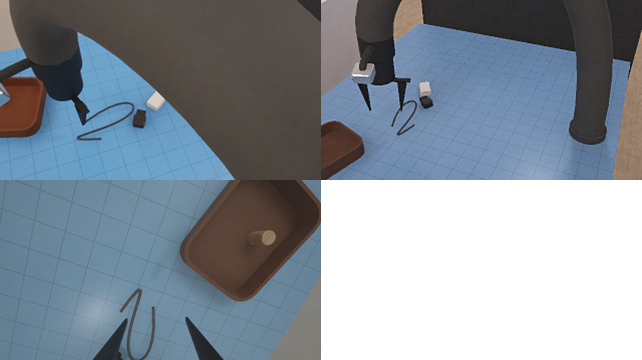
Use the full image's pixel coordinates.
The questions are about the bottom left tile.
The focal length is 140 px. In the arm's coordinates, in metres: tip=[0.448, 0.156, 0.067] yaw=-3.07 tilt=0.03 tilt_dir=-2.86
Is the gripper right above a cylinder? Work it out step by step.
Cylinder: at (262, 237)
Going straight down, the gripper lands at: (155, 298)
Error right in the picture ≈ 0.147 m
Error up in the picture ≈ 0.100 m
Picture right, in the arm's axes = (cos(yaw), sin(yaw)) = (cos(-3.07), sin(-3.07)) = (-0.997, -0.072)
Picture up, in the arm's axes = (-sin(yaw), cos(yaw)) = (0.072, -0.997)
Move = error right × picture right + error up × picture up = 0.147 × (-0.997, -0.072) + 0.100 × (0.072, -0.997) = (-0.139, -0.110) m
Goal = tip + move = (0.448, 0.156) + (-0.139, -0.110) = (0.309, 0.046) m
Distance to move = √((-0.139)² + (-0.110)²) = 0.177 m
Lined up (within 0.02 m)? 0.177 ≥ 0.02, so no
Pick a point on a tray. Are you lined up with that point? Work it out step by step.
Tray: at (234, 227)
Going straight down, the gripper lands at: (155, 298)
Error right in the picture ≈ 0.124 m
Error up in the picture ≈ 0.114 m
Picture right, in the arm's axes = (cos(yaw), sin(yaw)) = (cos(-3.07), sin(-3.07)) = (-0.997, -0.072)
Picture up, in the arm's axes = (-sin(yaw), cos(yaw)) = (0.072, -0.997)
Move = error right × picture right + error up × picture up = 0.124 × (-0.997, -0.072) + 0.114 × (0.072, -0.997) = (-0.115, -0.123) m
Goal = tip + move = (0.448, 0.156) + (-0.115, -0.123) = (0.333, 0.033) m
Distance to move = √((-0.115)² + (-0.123)²) = 0.168 m
Lined up (within 0.02 m)? 0.168 ≥ 0.02, so no
